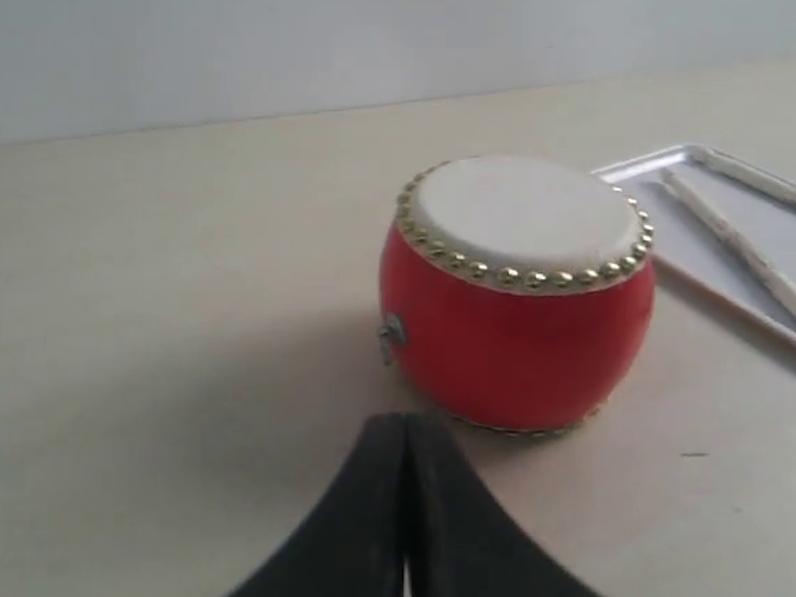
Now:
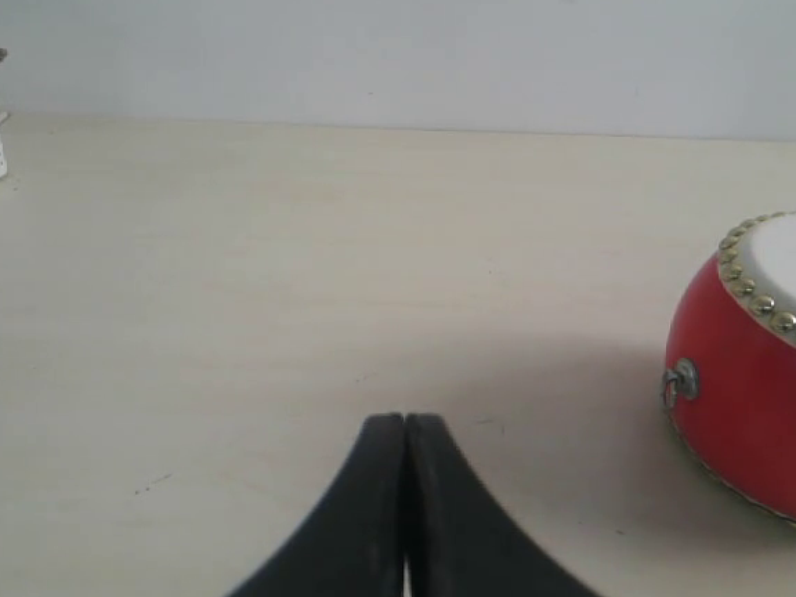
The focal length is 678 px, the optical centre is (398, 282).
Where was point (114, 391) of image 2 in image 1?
out of view
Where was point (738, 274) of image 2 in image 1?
[412, 225]
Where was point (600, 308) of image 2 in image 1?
[329, 281]
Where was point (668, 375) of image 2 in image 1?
[380, 331]
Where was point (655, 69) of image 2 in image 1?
[346, 43]
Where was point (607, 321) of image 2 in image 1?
[336, 292]
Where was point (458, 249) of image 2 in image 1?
[179, 253]
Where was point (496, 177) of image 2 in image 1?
[213, 171]
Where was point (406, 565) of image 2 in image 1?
on the gripper
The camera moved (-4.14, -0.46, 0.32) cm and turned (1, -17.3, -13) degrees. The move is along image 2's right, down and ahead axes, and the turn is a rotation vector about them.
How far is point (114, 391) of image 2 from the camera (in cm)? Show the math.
Same point in image 1: out of view, so can't triangulate
Estimated depth ≈ 36.6 cm
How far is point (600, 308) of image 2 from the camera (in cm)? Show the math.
Same point in image 1: (329, 281)
Lens distortion: small
With the camera's turn undone = (329, 281) rotated by (-1, 17.3, 13) degrees = (535, 301)
Shift in x = 535 − 600 = -65 px
Pixels from centre = 535 − 398 = 137 px
Depth = (focal length × move right − pixels from centre × move ahead) ÷ shift = (678 × (-4.14) − 137 × 0.32) ÷ (-65) = (-2806.92 − 43.84) ÷ (-65) = -2850.76 ÷ (-65) = 43.9 cm
